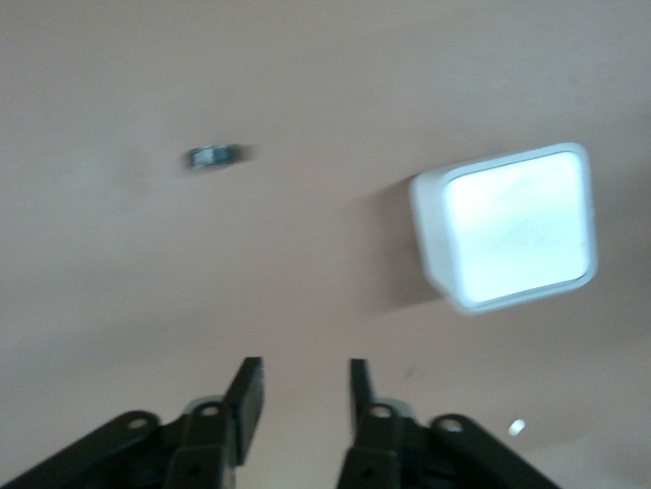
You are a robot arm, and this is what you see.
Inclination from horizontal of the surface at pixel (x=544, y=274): 1 deg
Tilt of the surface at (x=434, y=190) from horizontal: 88 deg
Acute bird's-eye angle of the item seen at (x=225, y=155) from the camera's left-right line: 5 deg
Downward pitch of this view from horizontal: 79 deg
